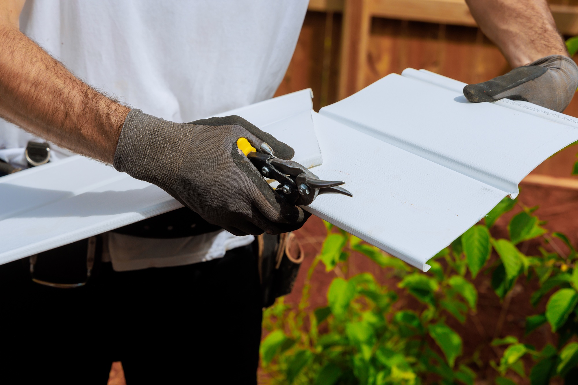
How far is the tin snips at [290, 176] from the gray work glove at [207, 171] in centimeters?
8.0 centimeters

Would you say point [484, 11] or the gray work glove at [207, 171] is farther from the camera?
point [484, 11]

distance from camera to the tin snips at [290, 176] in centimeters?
64.3 centimeters

